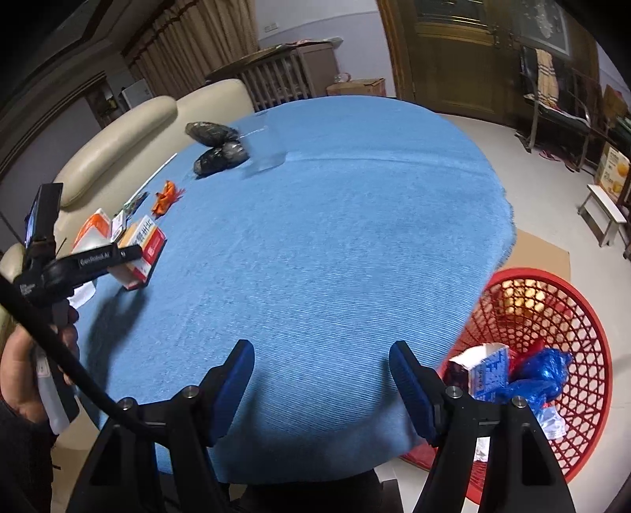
Seen from the camera, the spot at (226, 118) lies at a depth of 30.2 in.
Measured in 3D, the distance from the spot at (248, 82) to the spot at (318, 154) is 87.7 in.
In this image, the depth of the spot at (248, 82) is roughly 65.1 in.
